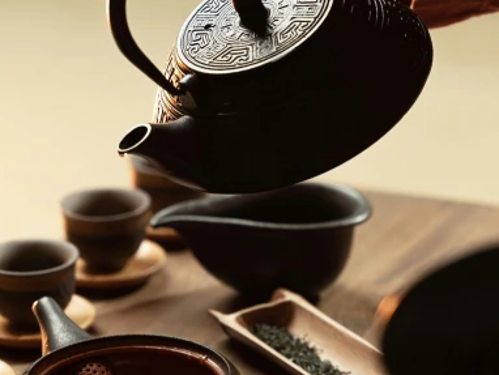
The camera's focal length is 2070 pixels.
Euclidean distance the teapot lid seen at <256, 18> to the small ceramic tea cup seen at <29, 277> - 0.29m.
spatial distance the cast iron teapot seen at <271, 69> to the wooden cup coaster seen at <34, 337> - 0.31m.
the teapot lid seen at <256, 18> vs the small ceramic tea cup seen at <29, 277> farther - The small ceramic tea cup.
